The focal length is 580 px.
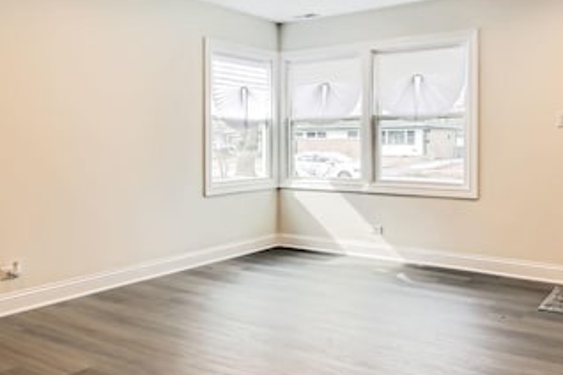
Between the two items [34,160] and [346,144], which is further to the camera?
[346,144]

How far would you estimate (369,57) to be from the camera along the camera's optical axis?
5605 mm

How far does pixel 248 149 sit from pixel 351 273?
5.80 ft

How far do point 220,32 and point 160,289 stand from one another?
96.5 inches

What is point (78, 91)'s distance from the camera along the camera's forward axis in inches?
173

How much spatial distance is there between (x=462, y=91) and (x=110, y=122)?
120 inches

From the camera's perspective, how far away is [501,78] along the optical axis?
15.7 ft

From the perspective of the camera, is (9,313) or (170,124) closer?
(9,313)

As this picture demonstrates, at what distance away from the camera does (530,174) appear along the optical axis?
4716 mm

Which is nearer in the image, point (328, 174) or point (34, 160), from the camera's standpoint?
point (34, 160)

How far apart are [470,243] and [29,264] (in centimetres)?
353

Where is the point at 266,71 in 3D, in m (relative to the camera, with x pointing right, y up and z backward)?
(-0.15, 1.25, -6.13)

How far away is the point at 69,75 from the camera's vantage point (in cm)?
432

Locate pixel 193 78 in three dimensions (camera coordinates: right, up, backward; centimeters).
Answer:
(-79, 100, -526)

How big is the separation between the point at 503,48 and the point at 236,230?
3.05 metres

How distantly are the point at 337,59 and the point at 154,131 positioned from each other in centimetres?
205

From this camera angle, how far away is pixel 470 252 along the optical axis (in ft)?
16.7

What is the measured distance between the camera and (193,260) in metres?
5.38

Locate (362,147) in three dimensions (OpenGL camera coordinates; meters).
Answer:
(0.81, 0.41, -5.73)

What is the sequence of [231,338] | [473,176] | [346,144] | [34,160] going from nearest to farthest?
1. [231,338]
2. [34,160]
3. [473,176]
4. [346,144]

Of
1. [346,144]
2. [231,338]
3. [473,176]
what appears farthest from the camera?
[346,144]

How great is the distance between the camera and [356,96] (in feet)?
18.9

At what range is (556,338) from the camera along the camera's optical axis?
3386 millimetres
